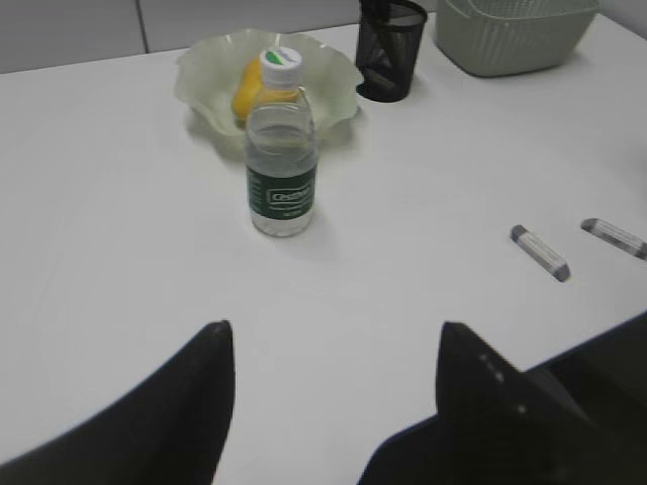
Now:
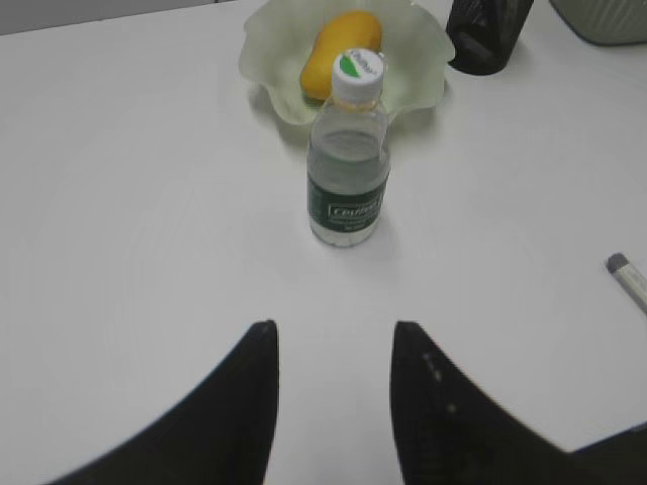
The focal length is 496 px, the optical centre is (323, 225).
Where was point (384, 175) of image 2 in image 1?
[314, 161]
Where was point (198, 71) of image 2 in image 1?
[135, 106]
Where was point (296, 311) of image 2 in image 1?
[244, 293]
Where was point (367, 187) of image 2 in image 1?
[300, 169]
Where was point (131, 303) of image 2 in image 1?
[80, 300]
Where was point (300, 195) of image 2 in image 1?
[240, 199]
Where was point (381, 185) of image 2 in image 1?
[312, 170]
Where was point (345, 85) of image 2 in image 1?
[271, 70]
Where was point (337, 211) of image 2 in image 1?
[275, 196]
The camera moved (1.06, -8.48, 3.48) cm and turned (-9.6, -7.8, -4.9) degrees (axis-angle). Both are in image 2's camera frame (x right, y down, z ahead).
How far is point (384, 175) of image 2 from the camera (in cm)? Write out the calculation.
Match in image 1: (314, 161)
Lens distortion: small
Corrected for the turn = (314, 161) rotated by (9.6, 7.8, 4.9) degrees = (392, 75)
Parallax in y = 75 - 175 = -100 px
Pixels from centre = 75 - 225 = -150 px
Depth = (focal length * move down - pixels from centre * move ahead) / parallax = (496 * (-8.48) - (-150) * 3.48) / (-100) = (-4206.08 - (-522)) / (-100) = -3684.08 / (-100) = 36.8 cm
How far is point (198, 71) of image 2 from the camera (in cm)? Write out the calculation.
Match in image 1: (135, 106)
Lens distortion: small
Corrected for the turn = (135, 106) rotated by (9.6, 7.8, 4.9) degrees = (215, 7)
Parallax in y = 7 - 71 = -64 px
Pixels from centre = 7 - 225 = -218 px
Depth = (focal length * move down - pixels from centre * move ahead) / parallax = (496 * (-8.48) - (-218) * 3.48) / (-64) = (-4206.08 - (-758.64)) / (-64) = -3447.44 / (-64) = 53.9 cm
